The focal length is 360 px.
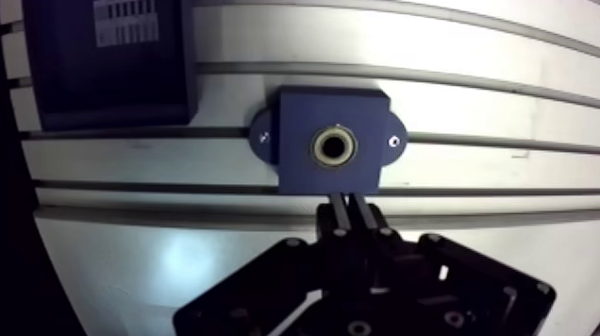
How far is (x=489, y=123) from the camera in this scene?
0.273 meters

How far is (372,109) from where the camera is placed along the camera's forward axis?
0.240 m

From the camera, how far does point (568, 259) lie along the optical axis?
34.0 centimetres

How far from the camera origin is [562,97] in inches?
10.54

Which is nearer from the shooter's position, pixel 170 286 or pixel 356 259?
pixel 356 259

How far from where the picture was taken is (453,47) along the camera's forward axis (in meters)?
0.244

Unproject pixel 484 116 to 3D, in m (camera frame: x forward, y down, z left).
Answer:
(0.271, -0.043, -0.153)

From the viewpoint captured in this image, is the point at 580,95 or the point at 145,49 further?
the point at 580,95

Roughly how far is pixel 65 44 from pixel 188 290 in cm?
24.9

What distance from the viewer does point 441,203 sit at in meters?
0.307

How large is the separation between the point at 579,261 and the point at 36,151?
0.612m

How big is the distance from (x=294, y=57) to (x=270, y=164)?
0.086 m

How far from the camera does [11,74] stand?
0.231 meters

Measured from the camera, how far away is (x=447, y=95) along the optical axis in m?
0.262

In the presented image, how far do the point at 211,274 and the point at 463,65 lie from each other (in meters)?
0.280

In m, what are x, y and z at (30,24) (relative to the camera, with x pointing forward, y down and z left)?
(0.191, -0.104, 0.191)

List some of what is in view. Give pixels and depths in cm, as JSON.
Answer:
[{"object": "blue housing", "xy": [290, 144], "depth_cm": 24.9}, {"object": "white printed label", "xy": [125, 8], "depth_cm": 21.4}]

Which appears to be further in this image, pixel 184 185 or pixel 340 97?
pixel 184 185
